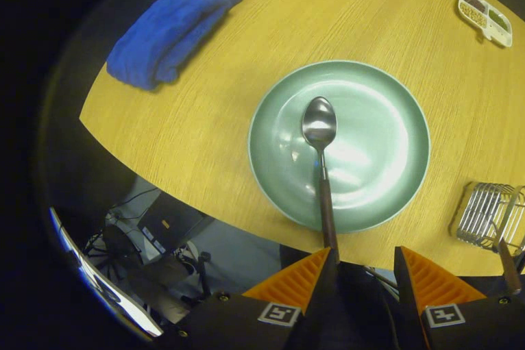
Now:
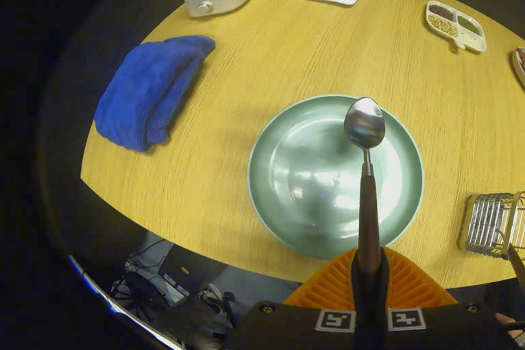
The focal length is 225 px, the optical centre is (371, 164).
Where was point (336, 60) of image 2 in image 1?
[361, 27]
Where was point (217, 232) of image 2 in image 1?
[207, 184]
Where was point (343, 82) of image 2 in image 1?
[364, 48]
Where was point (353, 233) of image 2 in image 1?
[346, 205]
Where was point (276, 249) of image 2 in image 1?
[265, 211]
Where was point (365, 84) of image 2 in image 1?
[386, 53]
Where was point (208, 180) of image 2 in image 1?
[207, 128]
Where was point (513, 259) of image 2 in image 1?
[503, 253]
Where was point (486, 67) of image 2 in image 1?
[508, 62]
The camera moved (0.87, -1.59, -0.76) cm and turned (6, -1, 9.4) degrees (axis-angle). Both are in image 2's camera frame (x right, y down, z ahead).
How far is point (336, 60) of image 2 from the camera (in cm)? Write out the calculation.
In image 1: (361, 27)
Lens distortion: too large to triangulate
Depth by eye ≈ 29.6 cm
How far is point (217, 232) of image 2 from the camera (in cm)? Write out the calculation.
In image 1: (207, 184)
Lens distortion: too large to triangulate
Depth by eye ≈ 20.4 cm
